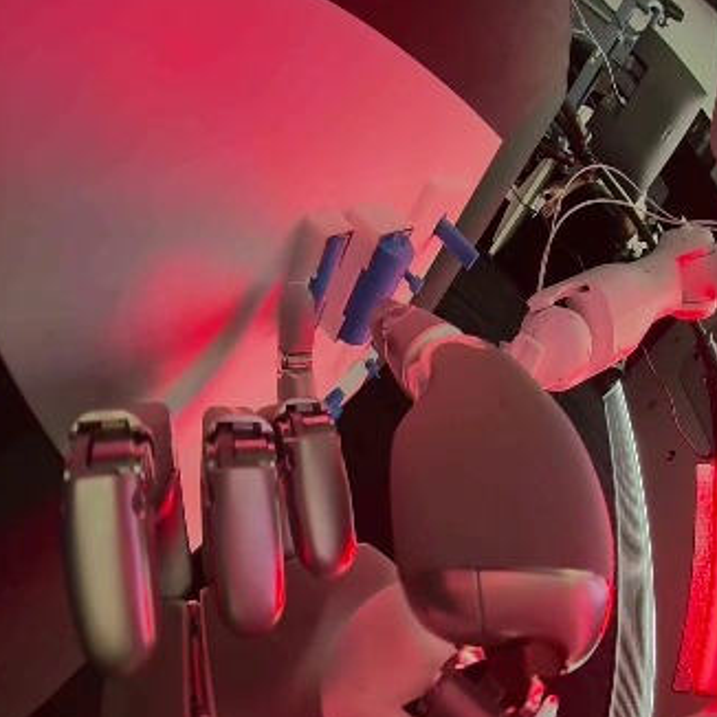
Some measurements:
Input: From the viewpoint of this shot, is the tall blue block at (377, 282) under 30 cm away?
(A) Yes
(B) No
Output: (A) Yes
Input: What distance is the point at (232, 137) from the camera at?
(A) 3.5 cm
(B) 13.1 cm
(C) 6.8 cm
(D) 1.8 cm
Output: (C) 6.8 cm
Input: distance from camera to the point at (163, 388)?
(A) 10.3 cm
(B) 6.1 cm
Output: (A) 10.3 cm
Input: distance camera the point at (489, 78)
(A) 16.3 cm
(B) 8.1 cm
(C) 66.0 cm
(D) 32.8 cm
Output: (A) 16.3 cm
